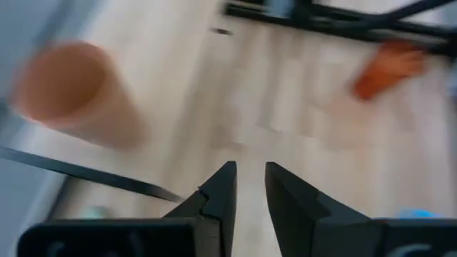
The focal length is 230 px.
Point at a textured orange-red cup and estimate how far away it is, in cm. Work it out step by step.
Position in the image: (395, 64)
Edges: (377, 50), (394, 84)
Span in pixels = √((394 − 377)² + (84 − 50)²) = 38 px
Actual span ≈ 7.4 cm
Depth = focal length × actual span / span in pixels = 230 × 7.4 / 38 = 44.8 cm
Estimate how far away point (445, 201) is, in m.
0.437
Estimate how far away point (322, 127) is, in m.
0.484
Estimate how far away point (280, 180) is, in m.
0.083
